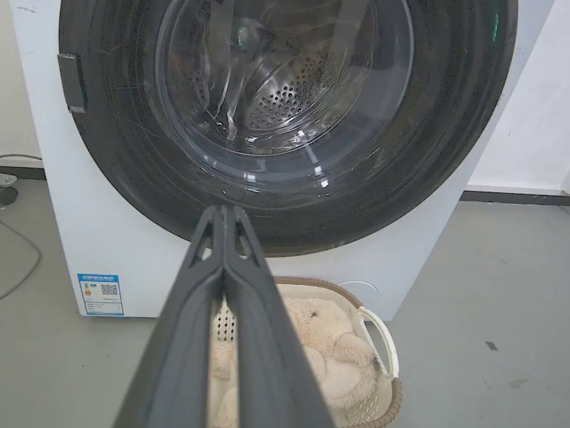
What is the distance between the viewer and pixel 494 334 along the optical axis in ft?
2.678

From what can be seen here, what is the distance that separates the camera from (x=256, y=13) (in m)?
0.403

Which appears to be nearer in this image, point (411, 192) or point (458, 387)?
point (411, 192)

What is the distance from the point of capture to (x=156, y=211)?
46.0cm

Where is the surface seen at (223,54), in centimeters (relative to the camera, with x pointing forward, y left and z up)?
(42.6, 8.1, 21.1)

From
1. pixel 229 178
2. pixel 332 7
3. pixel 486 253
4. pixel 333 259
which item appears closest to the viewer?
pixel 332 7

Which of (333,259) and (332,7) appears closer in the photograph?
(332,7)

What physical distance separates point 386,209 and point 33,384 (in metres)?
0.660

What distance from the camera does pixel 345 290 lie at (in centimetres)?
61.7

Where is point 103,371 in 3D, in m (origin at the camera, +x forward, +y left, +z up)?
(0.575, 0.328, -0.289)

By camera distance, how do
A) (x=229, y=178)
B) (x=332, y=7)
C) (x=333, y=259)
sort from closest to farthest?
1. (x=332, y=7)
2. (x=229, y=178)
3. (x=333, y=259)

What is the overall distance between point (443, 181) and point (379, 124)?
0.117 m

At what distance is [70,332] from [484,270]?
1036mm

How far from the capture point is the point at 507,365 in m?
0.756

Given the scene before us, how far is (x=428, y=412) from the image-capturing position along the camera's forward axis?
0.639 m

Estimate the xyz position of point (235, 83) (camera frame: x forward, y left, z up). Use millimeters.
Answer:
(456, 69, 182)

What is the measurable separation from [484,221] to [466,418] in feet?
2.424

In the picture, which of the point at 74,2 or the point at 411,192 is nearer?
the point at 74,2

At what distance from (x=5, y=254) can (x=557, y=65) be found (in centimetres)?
162.0

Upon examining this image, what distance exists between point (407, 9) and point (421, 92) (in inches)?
4.08

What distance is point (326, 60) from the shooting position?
0.457 m

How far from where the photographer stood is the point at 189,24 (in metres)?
0.383

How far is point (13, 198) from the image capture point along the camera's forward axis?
2.945ft
